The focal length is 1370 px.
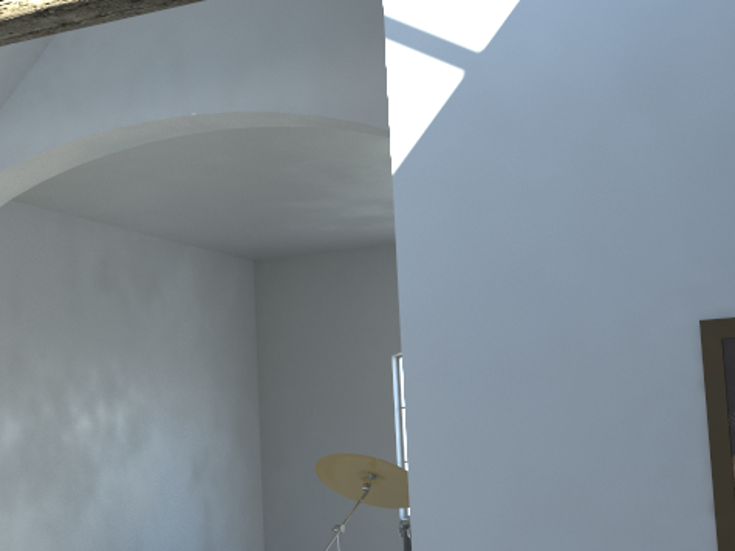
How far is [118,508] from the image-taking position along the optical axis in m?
8.64

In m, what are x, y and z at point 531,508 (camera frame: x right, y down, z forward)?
(0.36, 0.51, 3.04)

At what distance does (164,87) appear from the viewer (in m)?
5.05

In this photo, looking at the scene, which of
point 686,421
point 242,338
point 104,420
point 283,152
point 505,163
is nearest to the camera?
point 686,421

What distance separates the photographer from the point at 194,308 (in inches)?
385

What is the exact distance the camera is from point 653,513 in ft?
9.63

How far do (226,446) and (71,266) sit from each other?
220 cm

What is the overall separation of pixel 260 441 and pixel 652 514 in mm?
7743

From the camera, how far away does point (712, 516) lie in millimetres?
2887

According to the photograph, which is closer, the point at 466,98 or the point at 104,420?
the point at 466,98

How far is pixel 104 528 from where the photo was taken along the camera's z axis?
27.8 feet

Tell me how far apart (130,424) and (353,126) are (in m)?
4.54

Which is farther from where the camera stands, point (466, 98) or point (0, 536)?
point (0, 536)

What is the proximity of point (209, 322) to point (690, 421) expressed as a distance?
287 inches

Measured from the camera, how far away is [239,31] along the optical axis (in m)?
4.95

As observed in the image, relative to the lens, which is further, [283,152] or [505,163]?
[283,152]

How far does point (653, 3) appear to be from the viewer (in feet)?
10.0

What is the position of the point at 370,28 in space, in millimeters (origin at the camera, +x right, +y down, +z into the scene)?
(8, -846, 4741)

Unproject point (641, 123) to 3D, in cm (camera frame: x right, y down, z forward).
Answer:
(59, -33, 304)

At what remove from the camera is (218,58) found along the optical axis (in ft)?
16.3

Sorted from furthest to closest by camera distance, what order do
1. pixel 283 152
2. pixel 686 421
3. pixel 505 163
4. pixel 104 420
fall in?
pixel 104 420, pixel 283 152, pixel 505 163, pixel 686 421

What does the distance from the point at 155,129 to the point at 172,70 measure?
26 centimetres

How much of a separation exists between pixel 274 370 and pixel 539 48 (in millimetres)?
7567
